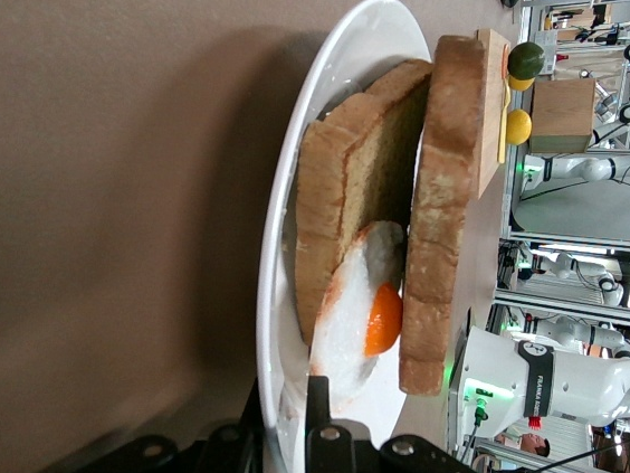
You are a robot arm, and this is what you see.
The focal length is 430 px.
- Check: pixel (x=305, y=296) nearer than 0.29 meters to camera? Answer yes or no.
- Yes.
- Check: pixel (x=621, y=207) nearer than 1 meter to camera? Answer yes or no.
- No.
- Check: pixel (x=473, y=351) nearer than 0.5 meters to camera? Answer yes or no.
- No.
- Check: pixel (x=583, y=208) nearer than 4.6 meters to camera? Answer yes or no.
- Yes.
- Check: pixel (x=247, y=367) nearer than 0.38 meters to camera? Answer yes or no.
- Yes.
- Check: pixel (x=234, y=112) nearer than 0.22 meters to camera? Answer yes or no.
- Yes.
